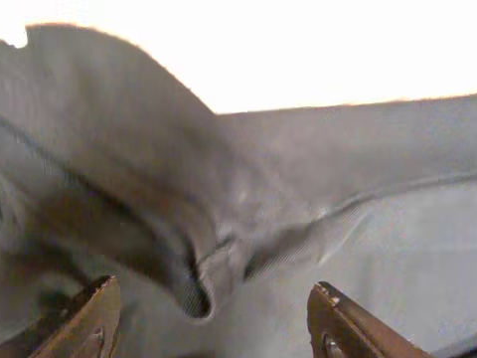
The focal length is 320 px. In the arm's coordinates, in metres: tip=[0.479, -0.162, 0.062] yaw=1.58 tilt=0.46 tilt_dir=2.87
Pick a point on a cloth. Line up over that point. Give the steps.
Cloth: at (196, 268)
Spot straight below the gripper: (198, 248)
Gap right in the picture ≈ -0.001 m
Gap up in the picture ≈ -0.010 m
Picture right, in the arm's axes = (cos(yaw), sin(yaw)) = (cos(1.58), sin(1.58)) = (-0.009, 1.000)
Picture up, in the arm's axes = (-sin(yaw), cos(yaw)) = (-1.000, -0.009)
Move = gap right × picture right + gap up × picture up = -0.001 × (-0.009, 1.000) + (-0.010) × (-1.000, -0.009) = (0.010, -0.001) m
Goal = tip + move = (0.479, -0.162) + (0.010, -0.001) = (0.489, -0.163) m
Distance to move = √(0.010² + (-0.001)²) = 0.010 m
Lined up before the move (within 0.02 m)? 0.010 < 0.02, so yes
